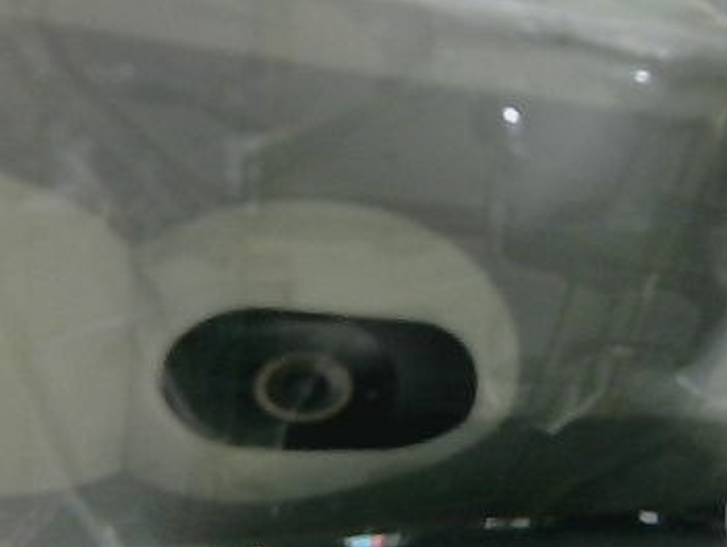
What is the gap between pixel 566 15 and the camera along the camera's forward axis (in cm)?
13.0

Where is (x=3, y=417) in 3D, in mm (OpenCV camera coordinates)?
(-57, 23, 162)

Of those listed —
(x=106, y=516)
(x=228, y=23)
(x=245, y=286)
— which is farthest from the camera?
(x=106, y=516)

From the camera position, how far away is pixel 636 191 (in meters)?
0.143

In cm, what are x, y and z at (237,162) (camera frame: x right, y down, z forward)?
(-1.8, -1.6, 13.9)

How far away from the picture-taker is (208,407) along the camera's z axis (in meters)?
0.164

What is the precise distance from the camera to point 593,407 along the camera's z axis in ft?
0.554

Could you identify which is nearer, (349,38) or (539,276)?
(349,38)

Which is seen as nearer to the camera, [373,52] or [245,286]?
[373,52]

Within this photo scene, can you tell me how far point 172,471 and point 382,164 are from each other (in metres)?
0.070

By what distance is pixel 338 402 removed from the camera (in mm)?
163

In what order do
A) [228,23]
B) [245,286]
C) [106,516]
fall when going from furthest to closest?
[106,516], [245,286], [228,23]

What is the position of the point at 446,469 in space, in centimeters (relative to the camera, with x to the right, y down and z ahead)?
(1.5, 3.5, 17.3)

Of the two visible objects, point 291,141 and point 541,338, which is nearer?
point 291,141

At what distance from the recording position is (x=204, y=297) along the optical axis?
151 millimetres

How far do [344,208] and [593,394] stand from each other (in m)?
0.058

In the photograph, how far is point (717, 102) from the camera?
0.444 feet

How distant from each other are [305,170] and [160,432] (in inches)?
2.20

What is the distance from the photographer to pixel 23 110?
13.3 centimetres

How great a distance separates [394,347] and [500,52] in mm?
53

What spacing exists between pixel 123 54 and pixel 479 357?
0.073 m

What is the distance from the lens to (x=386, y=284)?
0.498 feet

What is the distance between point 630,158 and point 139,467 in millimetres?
99
